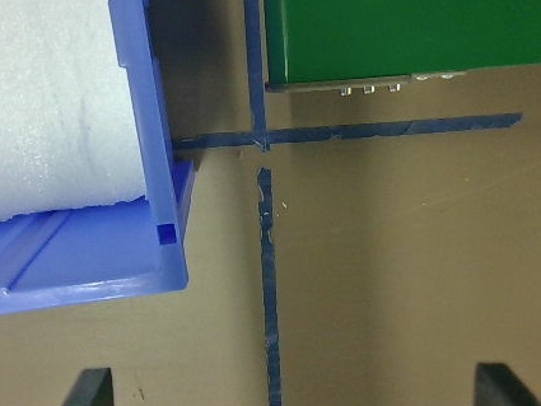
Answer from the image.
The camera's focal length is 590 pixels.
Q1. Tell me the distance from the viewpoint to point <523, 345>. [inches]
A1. 18.6in

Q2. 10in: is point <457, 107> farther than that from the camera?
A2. Yes

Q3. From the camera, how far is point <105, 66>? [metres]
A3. 0.356m

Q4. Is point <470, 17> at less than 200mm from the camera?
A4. No

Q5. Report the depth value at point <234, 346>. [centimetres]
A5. 45.3cm

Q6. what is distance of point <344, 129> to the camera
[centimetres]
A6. 41.1cm

